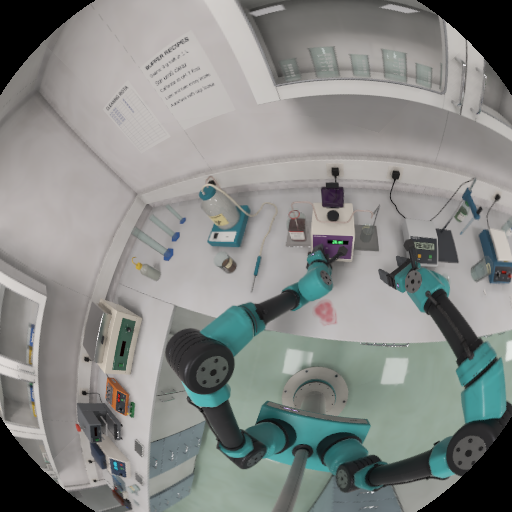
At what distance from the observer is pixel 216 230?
92.5 cm

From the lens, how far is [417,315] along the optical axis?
47.9 centimetres

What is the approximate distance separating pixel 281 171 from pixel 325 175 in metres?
0.217

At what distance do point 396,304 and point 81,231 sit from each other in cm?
184.9

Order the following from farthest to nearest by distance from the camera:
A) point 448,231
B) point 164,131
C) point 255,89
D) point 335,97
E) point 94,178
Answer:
point 94,178 > point 164,131 > point 448,231 > point 335,97 > point 255,89

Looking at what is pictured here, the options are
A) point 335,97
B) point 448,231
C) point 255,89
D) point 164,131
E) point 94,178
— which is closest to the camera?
point 255,89

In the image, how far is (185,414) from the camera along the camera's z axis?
3.094 feet

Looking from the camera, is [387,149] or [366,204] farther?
[366,204]

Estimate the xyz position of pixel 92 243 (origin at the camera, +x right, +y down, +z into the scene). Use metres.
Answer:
(-1.209, -0.092, 0.961)

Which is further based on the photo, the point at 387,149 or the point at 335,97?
the point at 387,149

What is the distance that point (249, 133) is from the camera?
0.694 m

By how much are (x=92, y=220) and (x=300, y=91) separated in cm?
146.9

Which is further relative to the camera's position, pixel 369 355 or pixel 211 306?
pixel 369 355

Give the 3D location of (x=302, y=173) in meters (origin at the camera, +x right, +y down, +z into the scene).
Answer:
(0.226, -0.401, 0.803)

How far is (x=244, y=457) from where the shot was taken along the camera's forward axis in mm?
306

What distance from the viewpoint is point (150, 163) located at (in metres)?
0.948

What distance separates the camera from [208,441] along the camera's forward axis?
1118mm

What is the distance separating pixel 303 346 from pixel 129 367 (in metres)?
1.307

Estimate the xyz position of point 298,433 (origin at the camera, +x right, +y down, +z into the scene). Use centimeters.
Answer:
(17.2, 72.0, 47.3)

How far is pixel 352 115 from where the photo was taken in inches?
19.10

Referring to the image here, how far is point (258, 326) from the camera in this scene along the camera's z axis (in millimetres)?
377

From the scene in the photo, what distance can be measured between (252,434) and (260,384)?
985mm

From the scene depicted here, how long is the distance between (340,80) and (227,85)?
499mm
